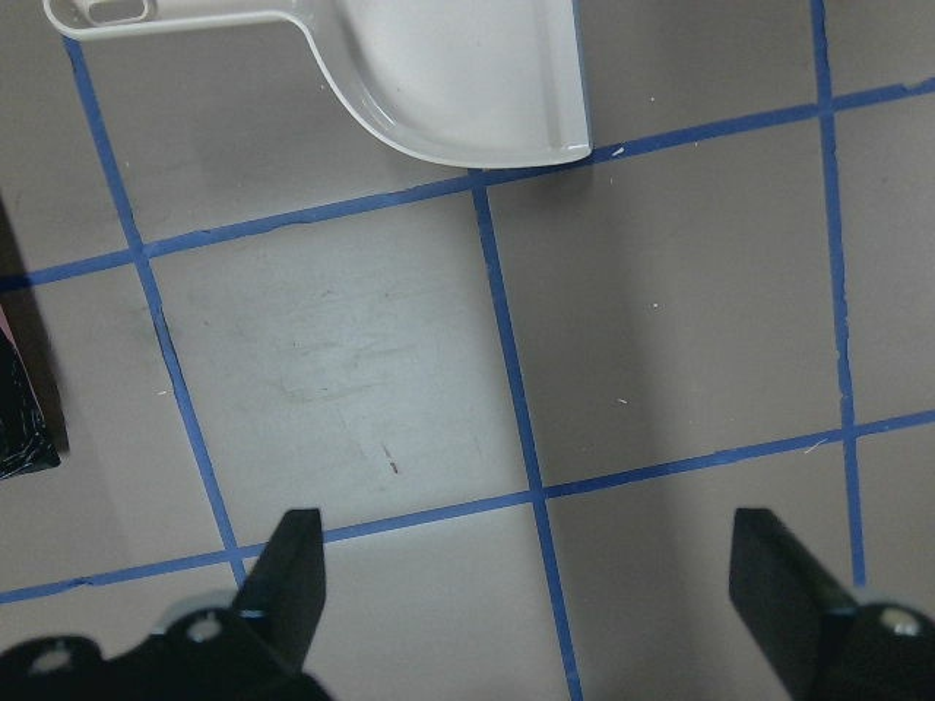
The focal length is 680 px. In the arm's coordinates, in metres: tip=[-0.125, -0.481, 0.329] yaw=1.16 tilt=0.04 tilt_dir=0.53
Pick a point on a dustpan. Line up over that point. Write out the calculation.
Dustpan: pixel (469, 83)
Where the gripper would land: (489, 296)
Gap right in the image ≈ -0.011 m
Gap up in the image ≈ 0.140 m
Image right, in the arm's axes = (cos(yaw), sin(yaw)) = (cos(1.16), sin(1.16)) = (0.399, 0.917)
Image up, in the arm's axes = (-sin(yaw), cos(yaw)) = (-0.917, 0.399)
Move = gap right × image right + gap up × image up = -0.011 × (0.399, 0.917) + 0.140 × (-0.917, 0.399) = (-0.133, 0.046) m
Goal = tip + move = (-0.125, -0.481) + (-0.133, 0.046) = (-0.258, -0.435) m
Distance to move = √((-0.133)² + 0.046²) = 0.141 m
Lined up to begin with (within 0.02 m)? 0.141 ≥ 0.02, so no
